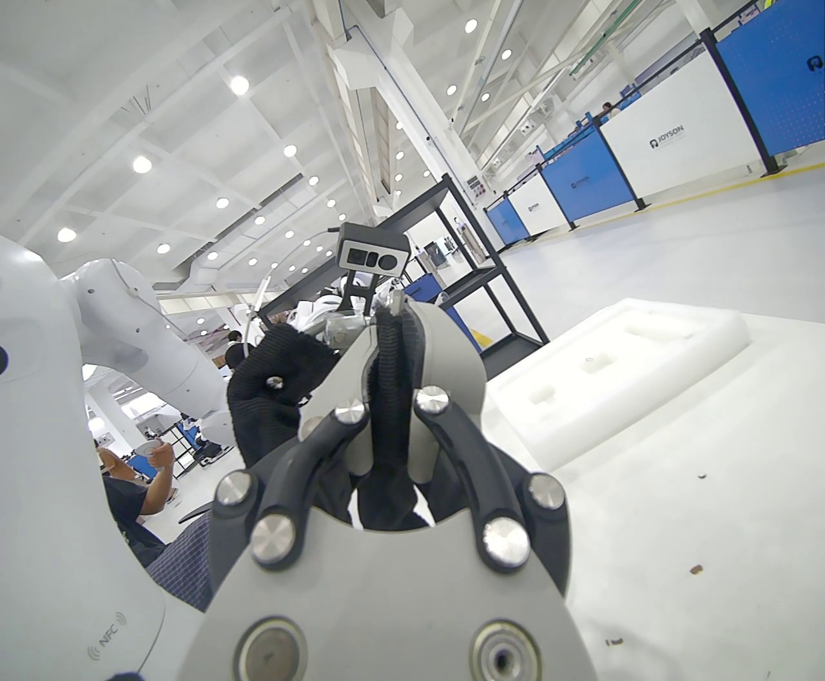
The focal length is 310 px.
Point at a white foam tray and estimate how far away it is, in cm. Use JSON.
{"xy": [637, 353], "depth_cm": 40.7}
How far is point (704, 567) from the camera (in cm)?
20.6
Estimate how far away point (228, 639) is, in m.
0.047
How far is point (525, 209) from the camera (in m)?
4.665
